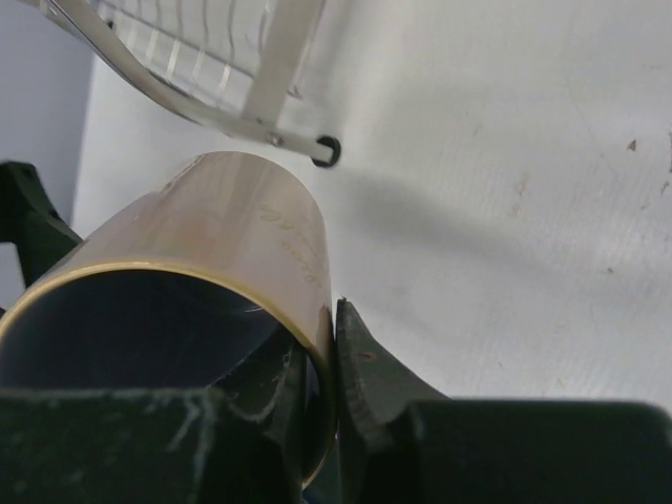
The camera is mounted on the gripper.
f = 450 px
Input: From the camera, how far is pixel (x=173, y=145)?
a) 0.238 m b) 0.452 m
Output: b
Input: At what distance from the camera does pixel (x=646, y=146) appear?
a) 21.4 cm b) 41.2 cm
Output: a
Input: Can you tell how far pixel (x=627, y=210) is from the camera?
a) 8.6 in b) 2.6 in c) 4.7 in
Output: a
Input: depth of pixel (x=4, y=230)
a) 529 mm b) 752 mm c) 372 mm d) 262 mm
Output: d
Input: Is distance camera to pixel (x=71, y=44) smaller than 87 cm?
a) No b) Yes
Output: b
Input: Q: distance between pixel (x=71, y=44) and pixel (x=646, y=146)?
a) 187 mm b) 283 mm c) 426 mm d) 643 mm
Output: d
